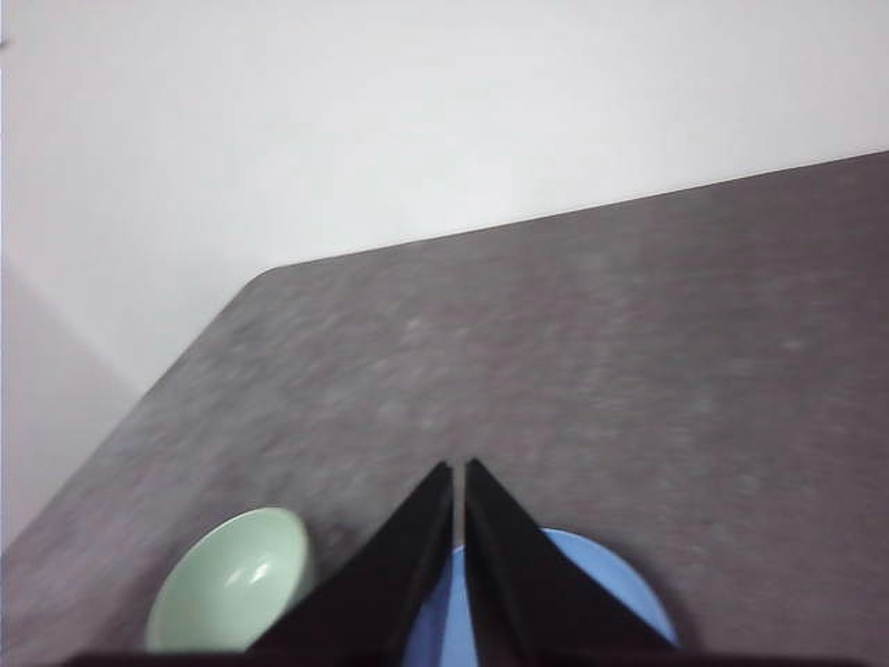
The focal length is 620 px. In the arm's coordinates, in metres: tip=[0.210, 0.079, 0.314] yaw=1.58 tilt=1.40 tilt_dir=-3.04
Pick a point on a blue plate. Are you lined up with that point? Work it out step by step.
Blue plate: pixel (616, 575)
Spot straight below the gripper: below the picture
Offset right in the picture ≈ -0.016 m
Offset up in the picture ≈ 0.163 m
Picture right, in the arm's axes = (cos(yaw), sin(yaw)) = (cos(1.58), sin(1.58)) = (-0.009, 1.000)
Picture up, in the arm's axes = (-sin(yaw), cos(yaw)) = (-1.000, -0.009)
Move = offset right × picture right + offset up × picture up = -0.016 × (-0.009, 1.000) + 0.163 × (-1.000, -0.009) = (-0.163, -0.017) m
Target = tip + move = (0.210, 0.079) + (-0.163, -0.017) = (0.047, 0.062) m
Length of the move = √((-0.163)² + (-0.017)²) = 0.164 m
Lined up (within 0.02 m)? 0.164 ≥ 0.02, so no
